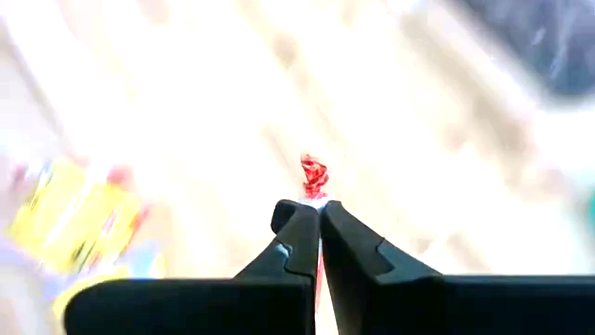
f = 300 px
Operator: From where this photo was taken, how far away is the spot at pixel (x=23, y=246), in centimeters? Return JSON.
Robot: {"result_cm": 22.6}
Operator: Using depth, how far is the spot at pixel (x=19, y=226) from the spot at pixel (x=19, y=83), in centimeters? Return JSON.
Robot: {"result_cm": 12.5}
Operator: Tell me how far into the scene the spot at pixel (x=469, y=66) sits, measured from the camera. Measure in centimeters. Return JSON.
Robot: {"result_cm": 25.9}
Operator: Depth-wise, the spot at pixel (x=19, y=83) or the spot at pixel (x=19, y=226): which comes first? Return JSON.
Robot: {"result": "spot at pixel (x=19, y=226)"}
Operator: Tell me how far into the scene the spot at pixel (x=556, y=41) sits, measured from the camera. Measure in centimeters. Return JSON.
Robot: {"result_cm": 22.2}
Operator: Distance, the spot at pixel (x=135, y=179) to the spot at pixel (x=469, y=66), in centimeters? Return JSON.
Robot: {"result_cm": 29.3}
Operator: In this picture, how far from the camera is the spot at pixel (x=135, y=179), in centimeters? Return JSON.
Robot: {"result_cm": 23.7}
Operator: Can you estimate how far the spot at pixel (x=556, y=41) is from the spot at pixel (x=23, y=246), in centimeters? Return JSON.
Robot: {"result_cm": 42.6}
